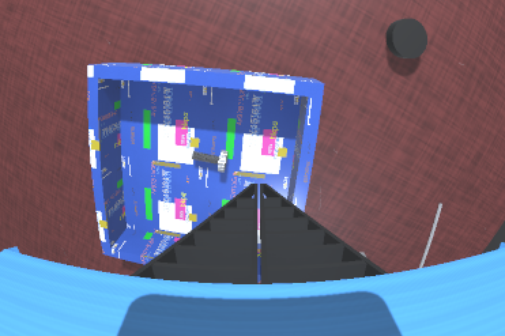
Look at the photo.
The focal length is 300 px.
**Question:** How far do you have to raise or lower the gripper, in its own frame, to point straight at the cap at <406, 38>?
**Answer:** 7.7 cm up.

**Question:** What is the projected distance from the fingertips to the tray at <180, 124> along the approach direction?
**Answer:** 6.1 cm.

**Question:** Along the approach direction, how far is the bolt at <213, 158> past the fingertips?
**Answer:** 5.1 cm.

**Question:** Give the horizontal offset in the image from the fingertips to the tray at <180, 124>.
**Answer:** 5.3 cm left.

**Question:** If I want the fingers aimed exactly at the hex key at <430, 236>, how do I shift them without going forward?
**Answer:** 14.7 cm right, then 7.7 cm down.

